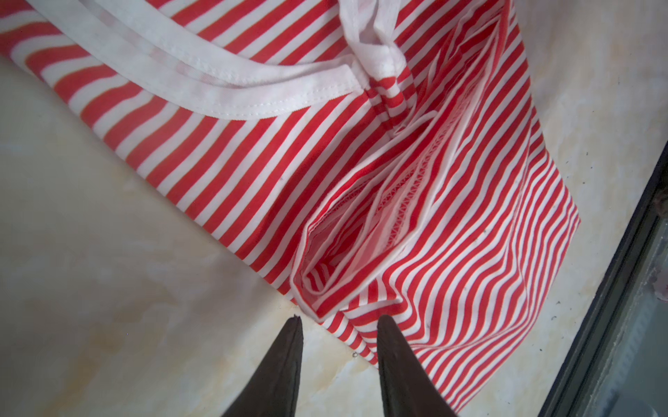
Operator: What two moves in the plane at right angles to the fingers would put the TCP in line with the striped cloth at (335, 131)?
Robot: left 0.0cm / up 6.4cm
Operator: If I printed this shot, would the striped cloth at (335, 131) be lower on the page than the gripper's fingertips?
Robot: no
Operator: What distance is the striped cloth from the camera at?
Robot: 12.3cm
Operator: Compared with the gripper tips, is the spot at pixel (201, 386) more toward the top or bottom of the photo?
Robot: bottom
